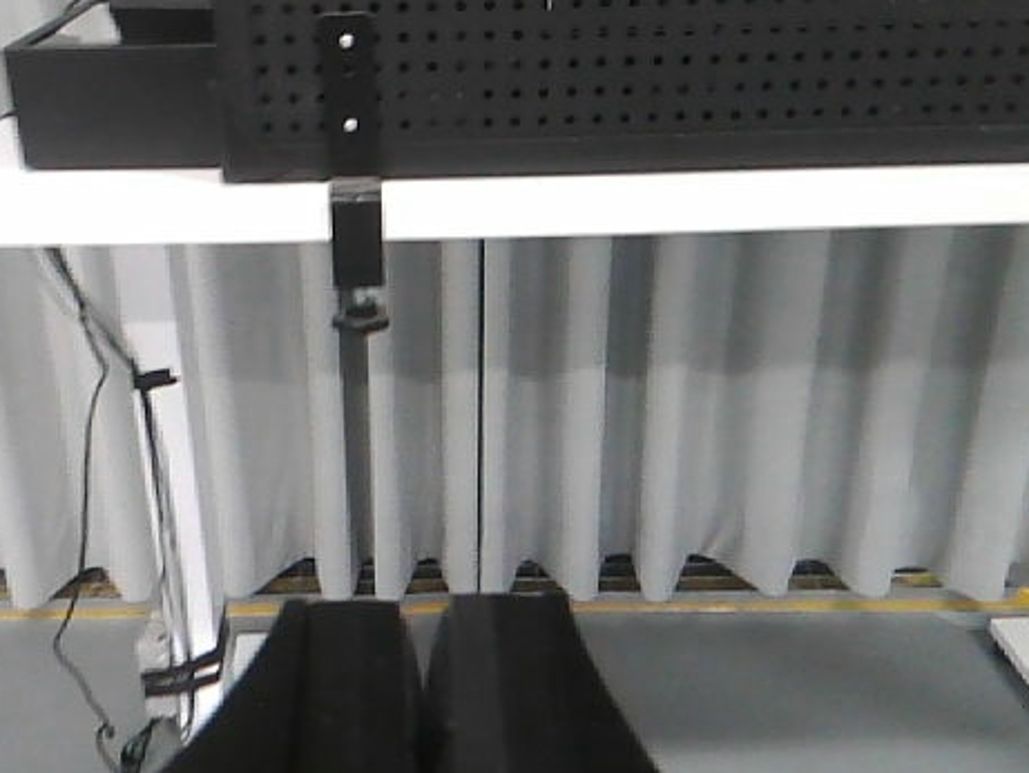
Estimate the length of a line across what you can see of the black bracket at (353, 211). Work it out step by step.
Actual size ≈ 18.4 cm
Edge pixels: (346, 13), (358, 330)
Size in the image = √((358 - 346)² + (330 - 13)²) = 317 px
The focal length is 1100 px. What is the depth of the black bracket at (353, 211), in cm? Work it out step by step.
Distance from the camera = focal length · actual size / size in the image = 1100 · 18.4 / 317 = 63.8 cm
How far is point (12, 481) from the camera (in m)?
1.537
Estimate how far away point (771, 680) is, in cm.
150.5
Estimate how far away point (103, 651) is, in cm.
156.9
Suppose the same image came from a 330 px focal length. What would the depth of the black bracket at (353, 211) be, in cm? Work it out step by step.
Distance from the camera = focal length · actual size / size in the image = 330 · 18.4 / 317 = 19.2 cm
